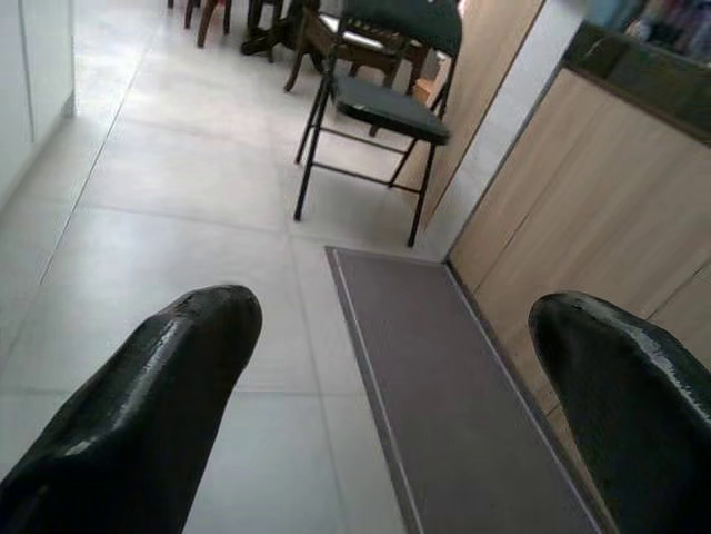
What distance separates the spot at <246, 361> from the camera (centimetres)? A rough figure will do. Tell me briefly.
The camera sees the spot at <246, 361> at a depth of 11 centimetres.
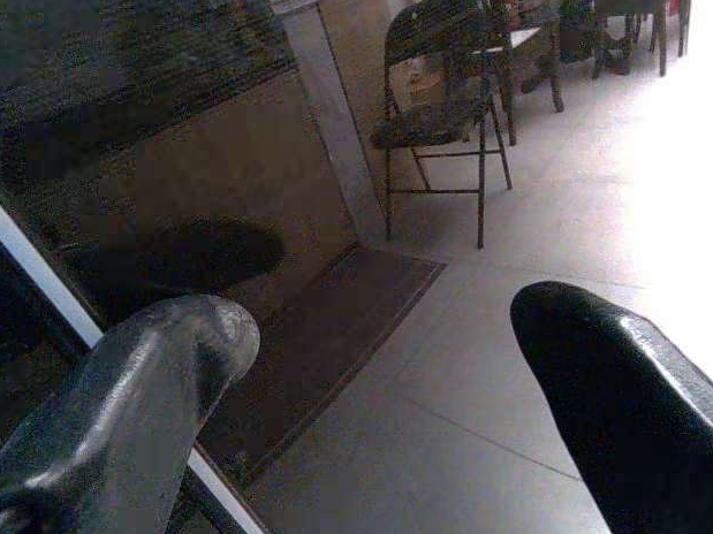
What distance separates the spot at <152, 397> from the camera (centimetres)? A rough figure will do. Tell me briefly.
The camera sees the spot at <152, 397> at a depth of 7 centimetres.
